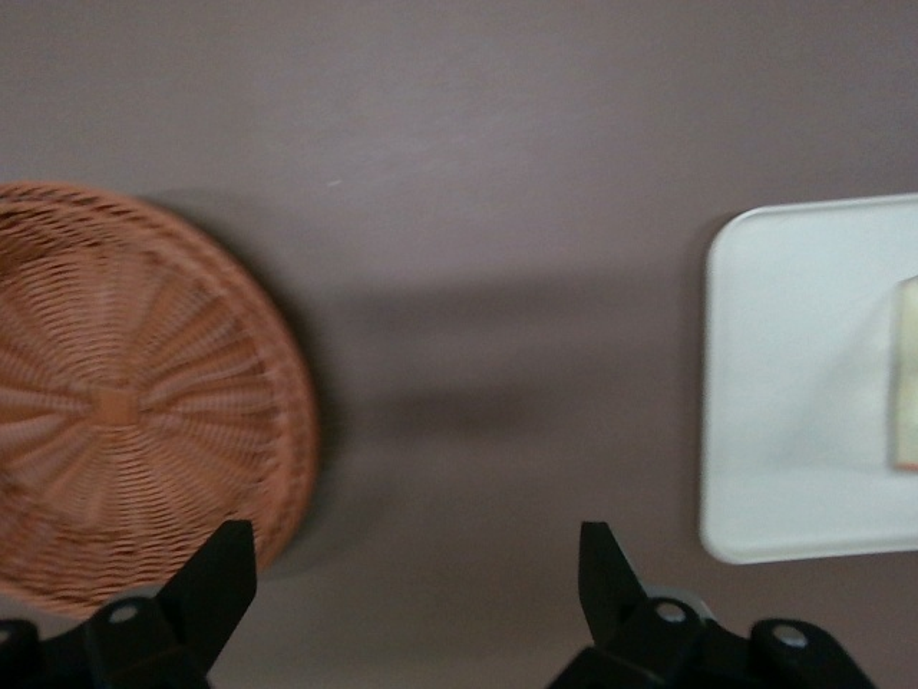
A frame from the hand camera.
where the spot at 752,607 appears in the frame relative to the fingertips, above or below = below
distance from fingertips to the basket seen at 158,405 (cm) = 30.0
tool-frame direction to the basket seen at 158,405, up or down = down
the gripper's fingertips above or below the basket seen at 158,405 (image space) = below
